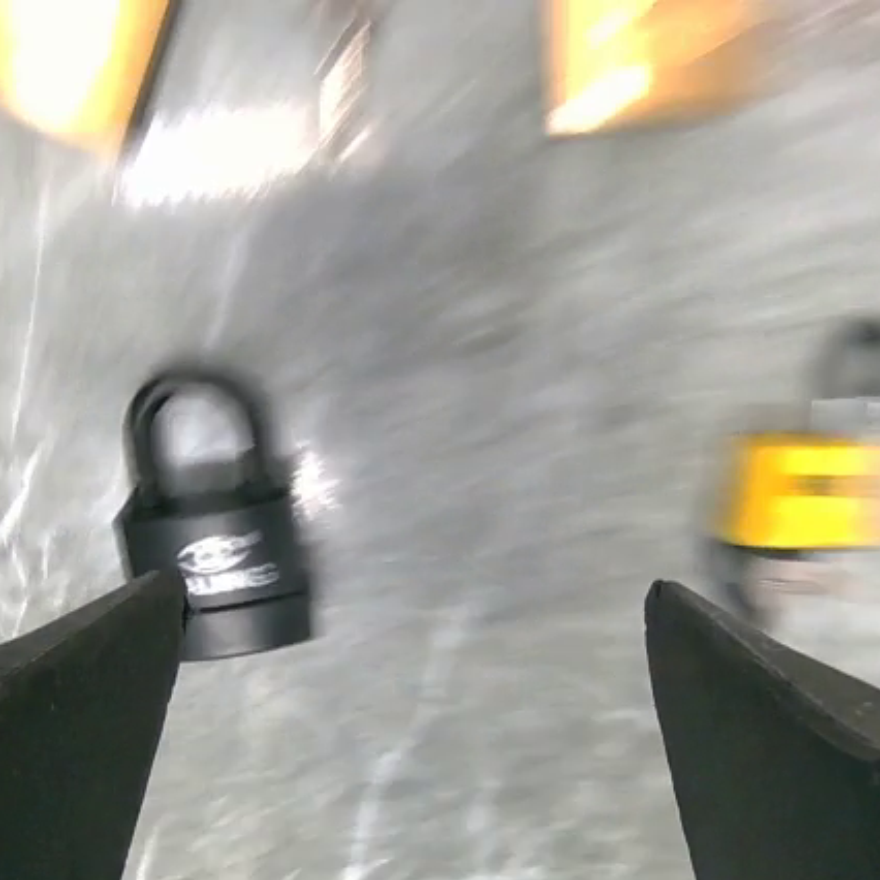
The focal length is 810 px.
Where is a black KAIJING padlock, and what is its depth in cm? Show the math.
Pixel: (232, 538)
Edge pixels: (172, 370), (236, 654)
Apparent size = √((236 − 172)² + (654 − 370)²) = 291 px
Physical size ≈ 8.8 cm
Depth = focal length × physical size / apparent size = 810 × 8.8 / 291 = 24.5 cm
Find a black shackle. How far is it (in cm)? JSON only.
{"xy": [168, 383], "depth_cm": 23.8}
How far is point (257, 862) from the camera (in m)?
0.314
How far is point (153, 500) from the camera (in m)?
0.245
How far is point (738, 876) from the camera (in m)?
0.102
